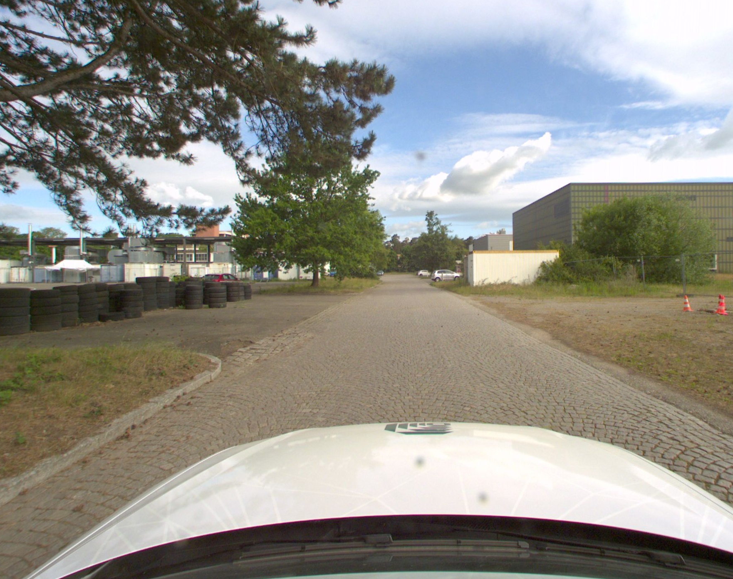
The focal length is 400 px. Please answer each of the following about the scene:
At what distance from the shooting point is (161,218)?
1038cm

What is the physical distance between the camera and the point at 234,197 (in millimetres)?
29536

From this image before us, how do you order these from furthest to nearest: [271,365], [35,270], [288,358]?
[35,270], [288,358], [271,365]

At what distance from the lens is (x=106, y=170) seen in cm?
929

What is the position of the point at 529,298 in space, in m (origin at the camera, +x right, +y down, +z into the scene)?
(8.15, 0.46, 19.18)

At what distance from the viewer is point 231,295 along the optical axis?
22018 millimetres

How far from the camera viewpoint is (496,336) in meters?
8.97

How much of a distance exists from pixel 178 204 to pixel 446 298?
46.0 feet

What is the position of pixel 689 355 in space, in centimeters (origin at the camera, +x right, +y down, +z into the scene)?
(565, 115, 649)

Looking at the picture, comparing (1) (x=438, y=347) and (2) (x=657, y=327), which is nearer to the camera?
(1) (x=438, y=347)

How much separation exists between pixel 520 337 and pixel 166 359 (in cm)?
686

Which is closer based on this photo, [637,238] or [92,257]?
[637,238]

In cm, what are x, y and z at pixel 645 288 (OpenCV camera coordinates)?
(1554, -5, 2075)

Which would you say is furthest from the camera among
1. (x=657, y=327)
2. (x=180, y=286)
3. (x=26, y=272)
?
(x=26, y=272)

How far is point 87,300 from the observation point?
13.3 metres

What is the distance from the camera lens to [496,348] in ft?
25.0

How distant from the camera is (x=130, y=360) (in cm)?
638

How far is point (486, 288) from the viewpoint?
2524 cm

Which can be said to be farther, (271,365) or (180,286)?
(180,286)

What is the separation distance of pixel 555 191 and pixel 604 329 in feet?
132

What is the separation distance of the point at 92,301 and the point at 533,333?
13.0 metres

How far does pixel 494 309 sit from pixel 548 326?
499 centimetres

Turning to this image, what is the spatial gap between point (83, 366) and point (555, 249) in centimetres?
2807
